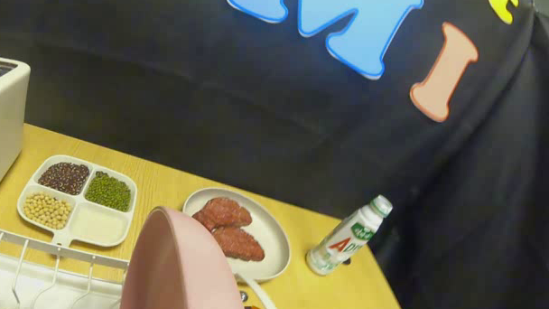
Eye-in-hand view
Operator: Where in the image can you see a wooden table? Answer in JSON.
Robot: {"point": [344, 302]}
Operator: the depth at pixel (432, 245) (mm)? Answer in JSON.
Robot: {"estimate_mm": 817}
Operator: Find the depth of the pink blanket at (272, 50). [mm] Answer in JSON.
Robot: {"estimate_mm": null}
